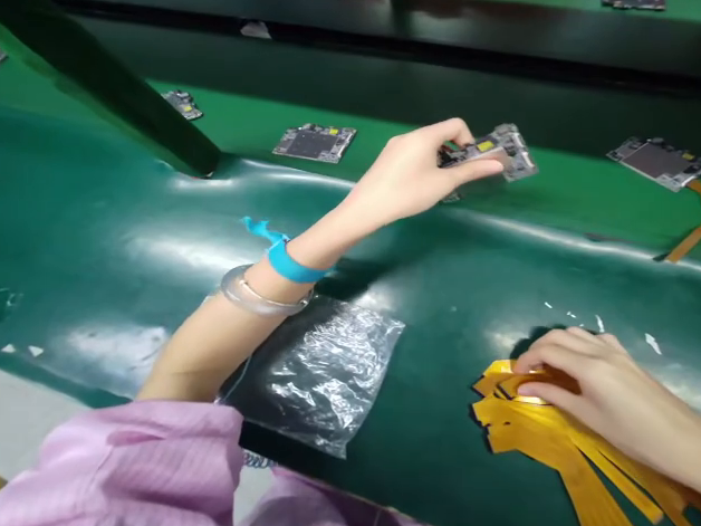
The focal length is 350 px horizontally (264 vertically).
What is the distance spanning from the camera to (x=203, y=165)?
1.379ft

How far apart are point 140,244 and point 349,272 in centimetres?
25.0

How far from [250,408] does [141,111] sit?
1.214ft

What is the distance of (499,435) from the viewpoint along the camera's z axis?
0.969 feet

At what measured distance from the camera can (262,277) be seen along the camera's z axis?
11.24 inches

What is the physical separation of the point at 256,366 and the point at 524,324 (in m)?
0.258

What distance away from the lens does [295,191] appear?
0.416 metres

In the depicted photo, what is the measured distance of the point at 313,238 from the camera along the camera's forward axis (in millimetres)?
260

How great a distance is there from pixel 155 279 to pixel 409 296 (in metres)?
0.278

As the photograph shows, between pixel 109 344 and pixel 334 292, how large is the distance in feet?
0.774

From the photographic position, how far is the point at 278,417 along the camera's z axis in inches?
13.67

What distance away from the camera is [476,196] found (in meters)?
0.378

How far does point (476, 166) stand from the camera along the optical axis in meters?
0.255

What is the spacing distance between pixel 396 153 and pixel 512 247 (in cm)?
18.2

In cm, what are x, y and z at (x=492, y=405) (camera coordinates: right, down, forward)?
(12.2, 15.7, 30.3)

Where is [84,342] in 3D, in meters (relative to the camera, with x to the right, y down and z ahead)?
(-0.265, 0.102, 0.424)

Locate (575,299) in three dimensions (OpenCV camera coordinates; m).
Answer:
(0.209, 0.046, 0.305)

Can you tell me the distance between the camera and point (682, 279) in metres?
0.283
